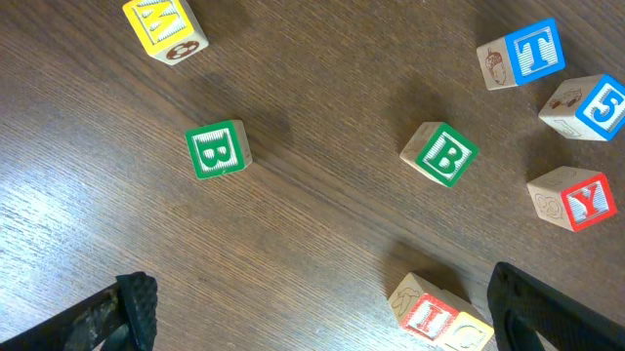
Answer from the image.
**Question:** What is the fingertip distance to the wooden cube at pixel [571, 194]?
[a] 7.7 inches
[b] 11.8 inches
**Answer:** a

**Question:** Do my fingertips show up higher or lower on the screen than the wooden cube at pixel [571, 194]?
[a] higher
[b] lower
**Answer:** b

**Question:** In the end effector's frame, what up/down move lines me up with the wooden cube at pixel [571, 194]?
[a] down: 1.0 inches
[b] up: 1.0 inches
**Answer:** a

